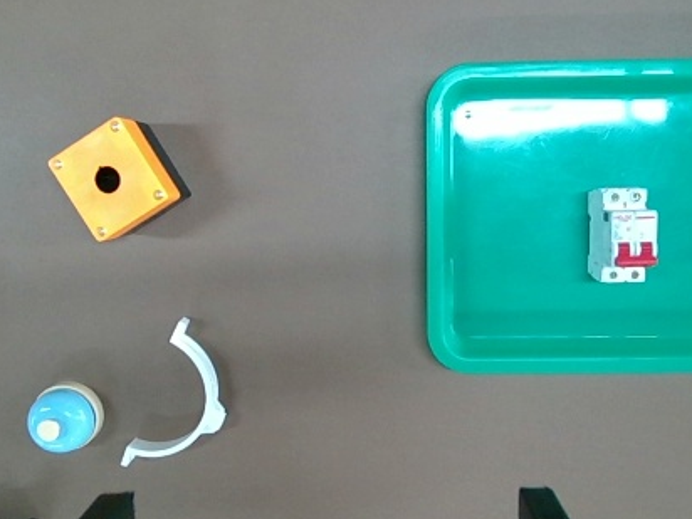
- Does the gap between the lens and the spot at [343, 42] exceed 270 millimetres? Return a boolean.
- true
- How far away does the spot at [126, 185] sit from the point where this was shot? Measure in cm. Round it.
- Estimated at 53 centimetres.
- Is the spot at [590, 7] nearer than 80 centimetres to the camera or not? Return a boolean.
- true
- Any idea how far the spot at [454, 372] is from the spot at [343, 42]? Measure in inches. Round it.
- Straight line: 12 inches.
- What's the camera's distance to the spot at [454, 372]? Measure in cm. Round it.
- Estimated at 59 centimetres.
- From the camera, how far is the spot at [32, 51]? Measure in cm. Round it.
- 59 centimetres or so.
